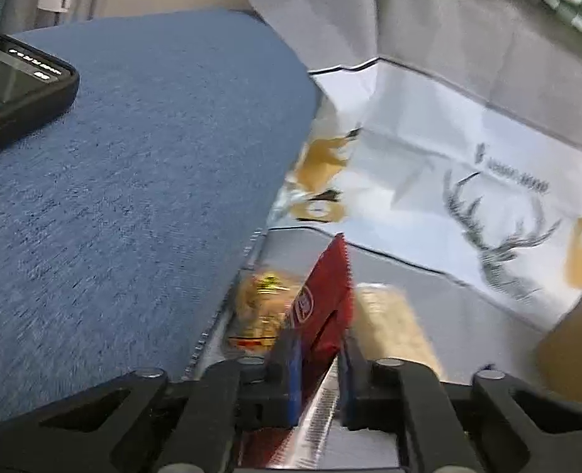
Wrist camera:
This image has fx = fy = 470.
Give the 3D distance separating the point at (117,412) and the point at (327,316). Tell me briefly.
Somewhere around 0.081 m.
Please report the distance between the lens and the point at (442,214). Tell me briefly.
0.579 m, roughly.
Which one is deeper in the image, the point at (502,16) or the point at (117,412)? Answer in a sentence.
I think the point at (502,16).
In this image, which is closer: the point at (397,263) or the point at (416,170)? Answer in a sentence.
The point at (397,263) is nearer.
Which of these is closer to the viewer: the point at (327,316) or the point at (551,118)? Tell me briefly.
The point at (327,316), it seems.
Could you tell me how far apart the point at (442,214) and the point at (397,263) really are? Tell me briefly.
Best guess: 0.160 m.
